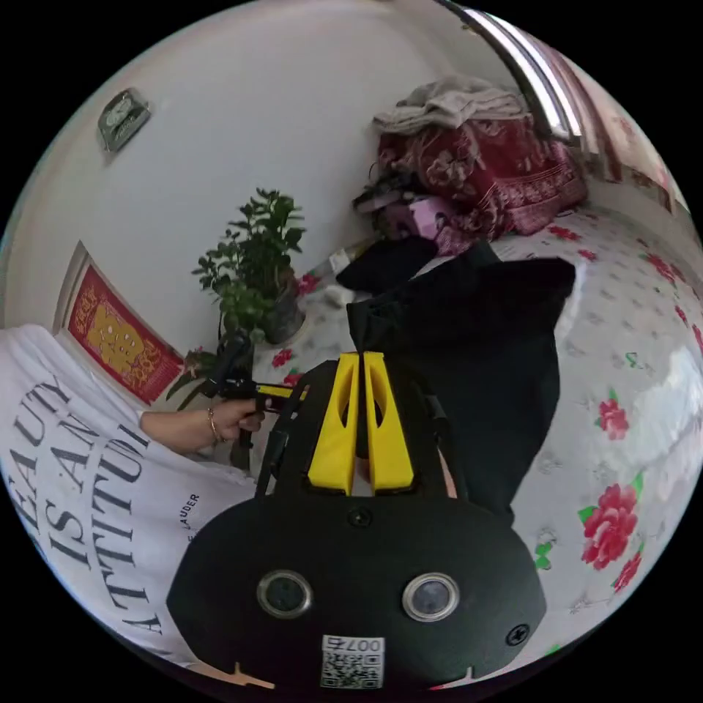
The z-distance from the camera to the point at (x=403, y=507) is 1.8 in.
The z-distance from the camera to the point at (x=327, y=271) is 32.7 in.
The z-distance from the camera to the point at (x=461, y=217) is 20.0 in.
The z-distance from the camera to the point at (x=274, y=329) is 22.2 in.
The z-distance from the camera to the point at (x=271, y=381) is 22.0 in.
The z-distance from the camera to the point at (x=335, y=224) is 30.7 in.
